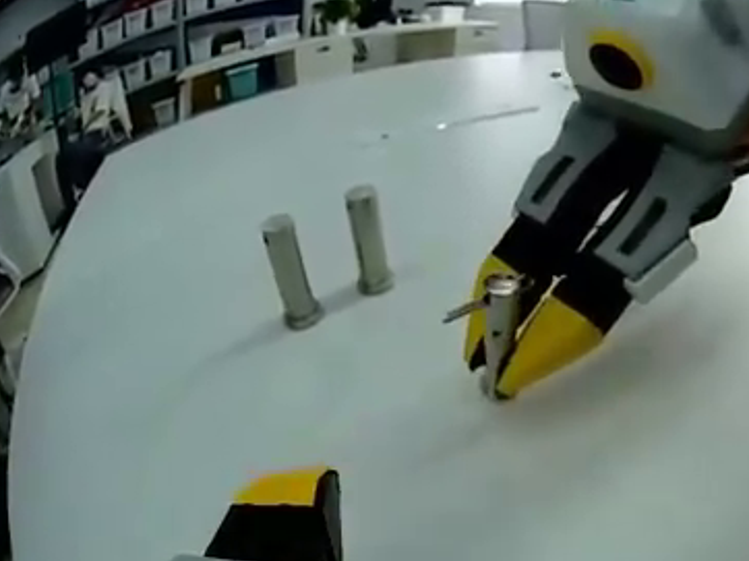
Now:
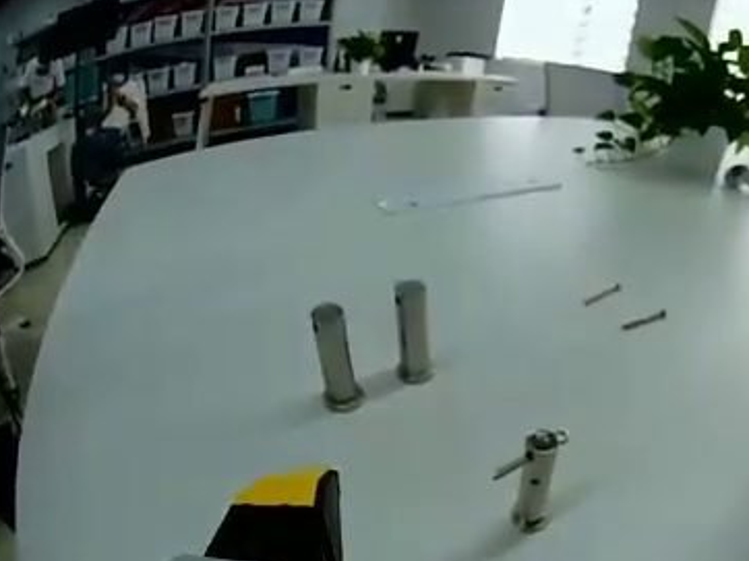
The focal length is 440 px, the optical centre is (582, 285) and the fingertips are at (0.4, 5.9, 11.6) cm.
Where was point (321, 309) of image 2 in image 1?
[270, 222]
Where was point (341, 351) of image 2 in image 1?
[296, 267]
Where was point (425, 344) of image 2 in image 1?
[381, 253]
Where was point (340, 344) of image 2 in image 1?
[294, 260]
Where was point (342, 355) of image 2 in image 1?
[297, 270]
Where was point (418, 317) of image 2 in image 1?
[372, 225]
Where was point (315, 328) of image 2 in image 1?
[266, 243]
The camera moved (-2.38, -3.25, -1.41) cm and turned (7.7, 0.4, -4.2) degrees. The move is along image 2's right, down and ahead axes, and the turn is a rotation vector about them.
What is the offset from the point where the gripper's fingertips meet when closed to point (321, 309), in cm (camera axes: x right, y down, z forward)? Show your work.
Same point in image 1: (270, 222)
Lens distortion: too large to triangulate
Estimated depth ≈ 20.8 cm
Right of the camera ≈ -14.1 cm
Down from the camera ≈ 1.3 cm
From the fingertips = (right, down, depth) − fingertips = (-14.1, 1.3, 20.8) − (0.4, 5.9, 11.6) = (-14.5, -4.6, 9.2) cm
Between the fingers? no
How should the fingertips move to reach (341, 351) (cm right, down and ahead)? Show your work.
Same point in image 1: (296, 267)
Lens distortion: too large to triangulate
Estimated depth ≈ 21.4 cm
Right of the camera ≈ -13.2 cm
Down from the camera ≈ 3.6 cm
From the fingertips = (right, down, depth) − fingertips = (-13.2, 3.6, 21.4) − (0.4, 5.9, 11.6) = (-13.6, -2.3, 9.8) cm
Between the fingers? no
